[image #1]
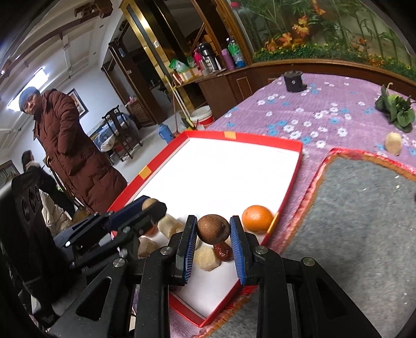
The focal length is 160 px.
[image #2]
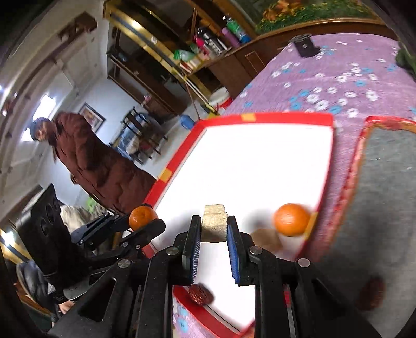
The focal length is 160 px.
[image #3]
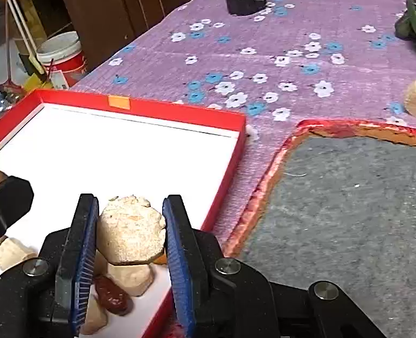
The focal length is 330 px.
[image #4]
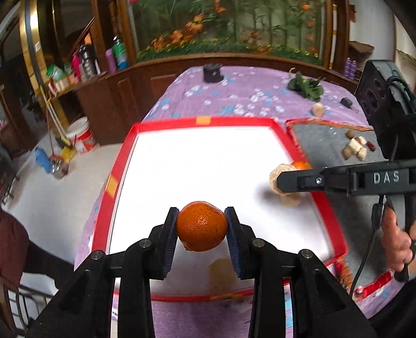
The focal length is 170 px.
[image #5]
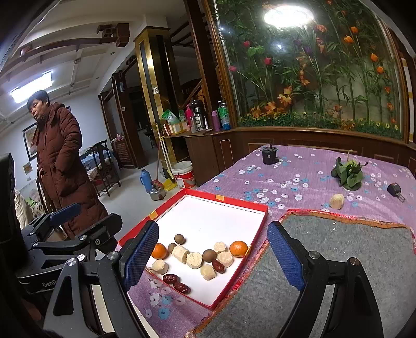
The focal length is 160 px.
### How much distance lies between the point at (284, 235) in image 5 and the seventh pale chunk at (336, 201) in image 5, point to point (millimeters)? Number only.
334

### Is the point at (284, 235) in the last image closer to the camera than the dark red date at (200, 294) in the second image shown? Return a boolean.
True

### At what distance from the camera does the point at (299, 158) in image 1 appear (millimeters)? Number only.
196

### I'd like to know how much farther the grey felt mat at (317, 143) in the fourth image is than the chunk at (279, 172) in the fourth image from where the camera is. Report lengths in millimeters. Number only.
121

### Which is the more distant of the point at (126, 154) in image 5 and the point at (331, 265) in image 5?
point at (126, 154) in image 5

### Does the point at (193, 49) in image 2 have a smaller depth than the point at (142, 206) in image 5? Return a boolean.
True

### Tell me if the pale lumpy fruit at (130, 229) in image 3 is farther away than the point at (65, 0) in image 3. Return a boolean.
False

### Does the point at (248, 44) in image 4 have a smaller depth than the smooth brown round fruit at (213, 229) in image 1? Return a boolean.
False

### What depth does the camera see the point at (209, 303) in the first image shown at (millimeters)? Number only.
129

